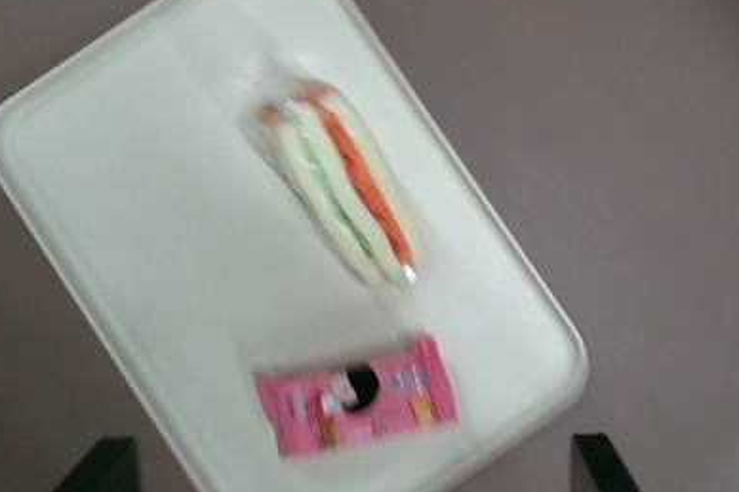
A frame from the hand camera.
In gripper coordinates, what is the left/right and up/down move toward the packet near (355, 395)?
left 0.026 m, then down 0.116 m

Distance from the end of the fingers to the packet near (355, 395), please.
roughly 0.320 m

